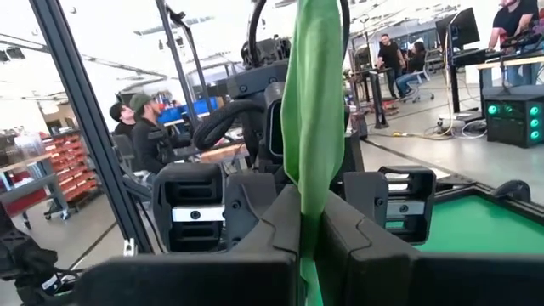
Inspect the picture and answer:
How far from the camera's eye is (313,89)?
77 millimetres

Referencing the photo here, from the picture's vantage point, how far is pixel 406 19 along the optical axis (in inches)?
175.11

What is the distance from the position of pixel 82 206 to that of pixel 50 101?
1.733m

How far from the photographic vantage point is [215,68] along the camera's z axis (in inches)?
161.86

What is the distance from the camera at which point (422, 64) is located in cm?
449.3

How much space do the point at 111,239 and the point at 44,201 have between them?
5.477ft

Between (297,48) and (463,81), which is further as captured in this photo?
(463,81)

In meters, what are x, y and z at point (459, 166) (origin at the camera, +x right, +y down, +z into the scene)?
(1.800, 0.149, 2.611)

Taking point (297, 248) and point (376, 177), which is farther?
point (376, 177)

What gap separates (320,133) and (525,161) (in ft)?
10.511

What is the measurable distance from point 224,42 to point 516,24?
3.629 m

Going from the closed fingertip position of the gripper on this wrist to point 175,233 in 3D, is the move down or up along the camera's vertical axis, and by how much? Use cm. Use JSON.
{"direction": "down", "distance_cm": 3.1}

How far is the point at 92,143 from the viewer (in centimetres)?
53.1

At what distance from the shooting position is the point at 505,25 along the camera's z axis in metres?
2.939

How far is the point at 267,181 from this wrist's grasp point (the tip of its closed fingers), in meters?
0.044

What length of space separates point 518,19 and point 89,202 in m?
6.352

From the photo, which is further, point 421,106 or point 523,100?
point 421,106

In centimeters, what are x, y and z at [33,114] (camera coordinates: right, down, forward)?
(-364.6, -55.6, 421.2)

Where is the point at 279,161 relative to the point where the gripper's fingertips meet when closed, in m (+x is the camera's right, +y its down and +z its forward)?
(-0.004, -0.010, 0.115)

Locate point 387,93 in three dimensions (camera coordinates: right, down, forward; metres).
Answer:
(2.034, -1.003, 4.801)

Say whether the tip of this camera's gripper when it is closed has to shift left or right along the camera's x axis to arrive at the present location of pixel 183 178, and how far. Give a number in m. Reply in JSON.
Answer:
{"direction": "left", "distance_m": 0.060}

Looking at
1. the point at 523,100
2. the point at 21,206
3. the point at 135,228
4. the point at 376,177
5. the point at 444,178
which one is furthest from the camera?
the point at 21,206

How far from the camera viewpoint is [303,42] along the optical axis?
0.079 m

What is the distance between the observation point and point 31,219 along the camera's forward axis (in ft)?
13.818

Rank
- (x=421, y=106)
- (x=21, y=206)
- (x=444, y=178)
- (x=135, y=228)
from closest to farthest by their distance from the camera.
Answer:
(x=135, y=228) < (x=444, y=178) < (x=21, y=206) < (x=421, y=106)

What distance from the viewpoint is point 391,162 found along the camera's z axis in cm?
306.1

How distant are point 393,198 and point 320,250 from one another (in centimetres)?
11.6
